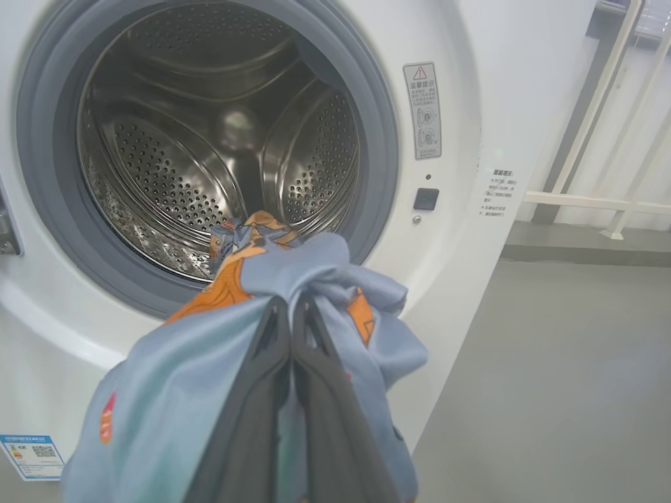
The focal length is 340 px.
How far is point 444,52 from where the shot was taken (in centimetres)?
27.8

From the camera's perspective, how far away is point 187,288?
39.4 centimetres

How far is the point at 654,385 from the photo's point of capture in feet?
2.76

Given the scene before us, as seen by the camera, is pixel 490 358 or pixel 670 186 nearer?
pixel 490 358

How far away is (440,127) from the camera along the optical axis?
314mm

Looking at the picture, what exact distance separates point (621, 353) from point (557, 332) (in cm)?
15.4

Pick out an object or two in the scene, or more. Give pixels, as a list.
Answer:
- clothes (182, 392)

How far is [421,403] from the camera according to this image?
0.48 m

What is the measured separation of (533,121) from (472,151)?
0.06m

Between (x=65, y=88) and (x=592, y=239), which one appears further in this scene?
(x=592, y=239)

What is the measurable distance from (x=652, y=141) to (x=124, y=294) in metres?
1.80

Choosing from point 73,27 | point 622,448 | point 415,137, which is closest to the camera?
point 73,27

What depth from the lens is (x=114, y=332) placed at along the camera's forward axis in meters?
0.34

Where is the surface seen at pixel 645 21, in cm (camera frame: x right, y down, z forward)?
(94.8, -70.3, 104.8)

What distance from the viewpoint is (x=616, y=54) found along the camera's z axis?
3.702 feet

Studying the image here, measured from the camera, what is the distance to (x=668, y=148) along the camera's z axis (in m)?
1.34

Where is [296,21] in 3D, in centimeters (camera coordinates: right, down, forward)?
(-2.9, -17.2, 24.5)

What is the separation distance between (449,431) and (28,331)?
668 millimetres
